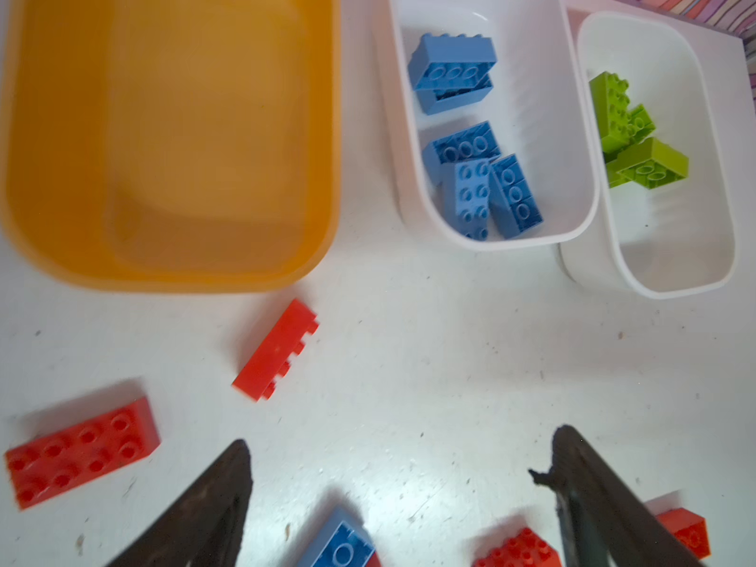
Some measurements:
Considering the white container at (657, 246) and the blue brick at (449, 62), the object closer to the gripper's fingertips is the blue brick.
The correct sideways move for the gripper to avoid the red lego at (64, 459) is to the right.
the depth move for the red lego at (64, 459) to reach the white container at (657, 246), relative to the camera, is farther
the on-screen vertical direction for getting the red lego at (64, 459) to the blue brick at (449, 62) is up
